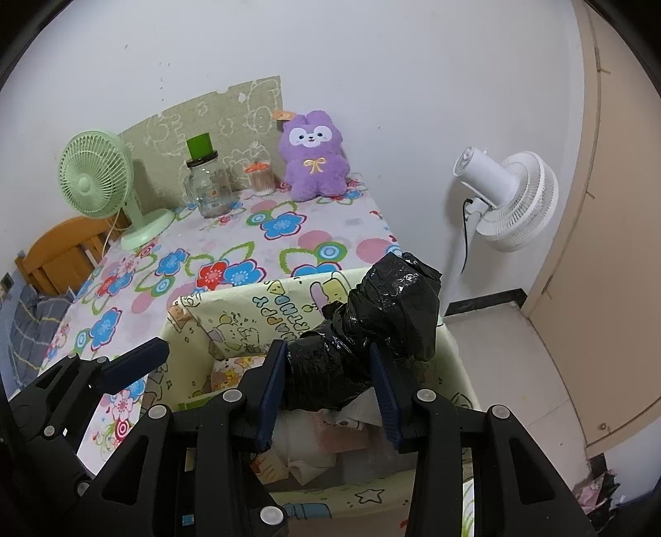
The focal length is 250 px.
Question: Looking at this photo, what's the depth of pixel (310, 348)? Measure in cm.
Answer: Roughly 11.7 centimetres.

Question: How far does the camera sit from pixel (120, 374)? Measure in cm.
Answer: Looks like 9.9 centimetres.

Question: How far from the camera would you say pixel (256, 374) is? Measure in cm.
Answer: I'd say 9.0 centimetres.

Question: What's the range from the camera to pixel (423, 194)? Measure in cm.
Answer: Somewhere near 68.1 centimetres.

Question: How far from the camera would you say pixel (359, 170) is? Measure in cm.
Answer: I'd estimate 62.2 centimetres.

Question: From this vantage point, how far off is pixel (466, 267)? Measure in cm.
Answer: Looks like 93.0 centimetres.

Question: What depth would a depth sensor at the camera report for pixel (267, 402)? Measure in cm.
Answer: Close to 7.7 centimetres.

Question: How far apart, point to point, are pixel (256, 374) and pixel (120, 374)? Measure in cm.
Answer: Straight line: 9.0 centimetres.

